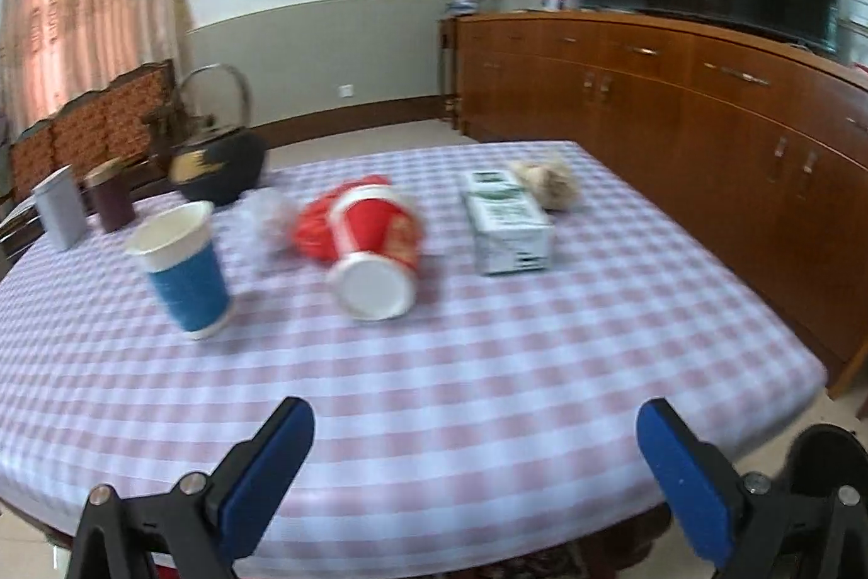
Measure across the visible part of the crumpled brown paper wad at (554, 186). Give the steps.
Real size ≈ 5.7 cm
Endpoints: (533, 162), (572, 206)
Size in the image = √((572 − 533)² + (206 − 162)²) = 59 px
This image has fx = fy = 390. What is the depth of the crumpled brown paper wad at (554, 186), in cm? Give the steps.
Depth = focal length × real size ÷ size in the image = 390 × 5.7 ÷ 59 = 37.7 cm
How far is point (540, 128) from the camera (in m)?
1.570
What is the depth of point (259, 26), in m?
1.714
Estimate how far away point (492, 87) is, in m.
1.799
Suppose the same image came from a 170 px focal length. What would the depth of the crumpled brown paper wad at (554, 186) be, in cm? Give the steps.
Depth = focal length × real size ÷ size in the image = 170 × 5.7 ÷ 59 = 16.4 cm
